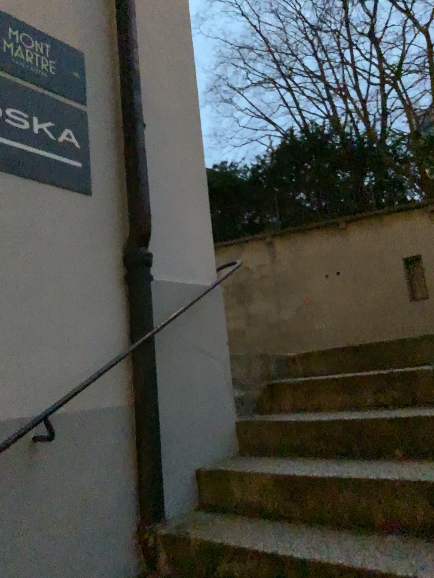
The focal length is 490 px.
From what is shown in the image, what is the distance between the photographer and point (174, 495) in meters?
2.13

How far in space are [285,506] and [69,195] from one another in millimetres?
1519

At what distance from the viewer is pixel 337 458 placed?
2.06m

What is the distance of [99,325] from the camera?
6.69 feet

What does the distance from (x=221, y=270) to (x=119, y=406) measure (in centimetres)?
102

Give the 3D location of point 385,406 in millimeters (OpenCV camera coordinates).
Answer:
(766, 537, 2221)

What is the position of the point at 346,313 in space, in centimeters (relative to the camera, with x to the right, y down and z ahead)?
(75, 14, 281)

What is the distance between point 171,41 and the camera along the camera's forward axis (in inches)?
110

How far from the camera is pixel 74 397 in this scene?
1.87 meters

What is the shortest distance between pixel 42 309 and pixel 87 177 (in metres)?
0.64

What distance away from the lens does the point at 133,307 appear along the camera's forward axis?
2.18 metres

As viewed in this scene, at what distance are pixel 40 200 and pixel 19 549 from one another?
4.09ft

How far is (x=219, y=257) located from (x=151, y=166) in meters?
0.70

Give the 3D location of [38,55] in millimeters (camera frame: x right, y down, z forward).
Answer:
(-758, -990, 2043)

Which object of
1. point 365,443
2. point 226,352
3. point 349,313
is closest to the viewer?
point 365,443

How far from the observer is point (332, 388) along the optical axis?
2569 mm

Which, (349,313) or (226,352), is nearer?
(226,352)

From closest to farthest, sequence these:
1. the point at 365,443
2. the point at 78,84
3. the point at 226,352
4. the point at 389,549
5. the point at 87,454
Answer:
the point at 389,549
the point at 87,454
the point at 365,443
the point at 78,84
the point at 226,352

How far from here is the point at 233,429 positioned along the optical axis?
2.49 metres

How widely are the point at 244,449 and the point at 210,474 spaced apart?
30 centimetres

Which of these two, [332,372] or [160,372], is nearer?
[160,372]

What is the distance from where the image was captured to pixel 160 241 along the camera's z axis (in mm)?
2384

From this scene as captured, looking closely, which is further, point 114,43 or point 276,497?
point 114,43
